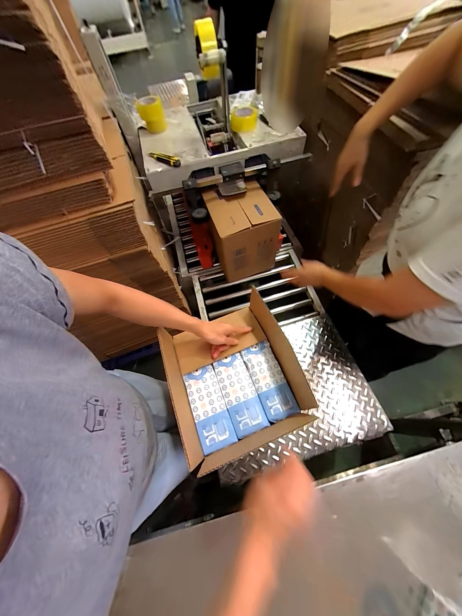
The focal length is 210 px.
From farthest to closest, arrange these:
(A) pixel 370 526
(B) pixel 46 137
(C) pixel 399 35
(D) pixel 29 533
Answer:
(C) pixel 399 35 > (A) pixel 370 526 > (B) pixel 46 137 > (D) pixel 29 533

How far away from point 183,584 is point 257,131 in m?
1.60

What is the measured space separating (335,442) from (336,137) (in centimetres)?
140.1

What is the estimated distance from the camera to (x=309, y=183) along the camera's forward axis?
52.81 inches

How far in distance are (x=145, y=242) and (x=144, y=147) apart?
0.76m

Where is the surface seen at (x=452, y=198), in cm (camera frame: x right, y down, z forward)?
(40.6, -20.0, 37.8)

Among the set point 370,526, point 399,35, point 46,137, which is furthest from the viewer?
point 399,35

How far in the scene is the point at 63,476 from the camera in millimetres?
191

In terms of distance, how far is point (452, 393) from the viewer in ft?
4.62

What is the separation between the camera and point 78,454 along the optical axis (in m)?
0.21

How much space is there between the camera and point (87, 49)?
0.89m

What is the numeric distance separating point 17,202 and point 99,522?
0.76 m

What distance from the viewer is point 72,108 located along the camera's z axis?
18.63 inches

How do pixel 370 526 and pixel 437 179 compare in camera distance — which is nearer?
pixel 437 179

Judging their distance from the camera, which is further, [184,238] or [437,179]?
[184,238]

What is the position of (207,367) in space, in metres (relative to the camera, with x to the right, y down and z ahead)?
(-0.070, 0.176, 0.610)

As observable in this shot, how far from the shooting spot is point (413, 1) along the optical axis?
39.45 inches

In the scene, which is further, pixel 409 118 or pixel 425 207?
pixel 409 118

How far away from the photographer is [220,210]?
38.11 inches

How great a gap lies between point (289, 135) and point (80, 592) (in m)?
1.32

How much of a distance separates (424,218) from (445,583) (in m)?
0.83

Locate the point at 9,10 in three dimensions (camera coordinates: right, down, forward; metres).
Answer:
(-0.392, -0.527, 0.365)

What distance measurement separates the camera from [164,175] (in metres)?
0.92
